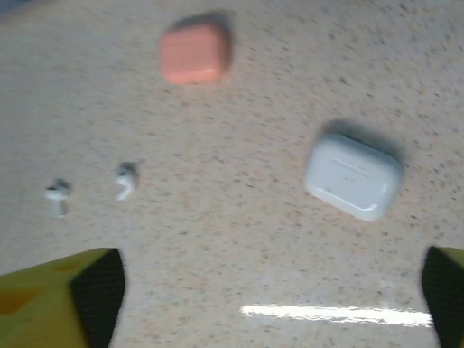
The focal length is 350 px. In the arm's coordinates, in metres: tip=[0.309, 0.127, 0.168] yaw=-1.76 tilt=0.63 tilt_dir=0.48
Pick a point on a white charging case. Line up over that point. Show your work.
White charging case: at (350, 175)
Spot straight below the gripper: (363, 194)
Error right in the image ~ -0.007 m
Error up in the image ~ 0.011 m
Image right, in the arm's axes = (cos(yaw), sin(yaw)) = (cos(-1.76), sin(-1.76)) = (-0.188, -0.982)
Image up, in the arm's axes = (-sin(yaw), cos(yaw)) = (0.982, -0.188)
Move = error right * image right + error up * image up = -0.007 * (-0.188, -0.982) + 0.011 * (0.982, -0.188) = (0.012, 0.005) m
Target = tip + move = (0.309, 0.127) + (0.012, 0.005) = (0.321, 0.132) m
Distance to move = sqrt(0.012**2 + 0.005**2) = 0.013 m
Lined up to begin with (within 0.02 m)? 0.013 < 0.02, so yes
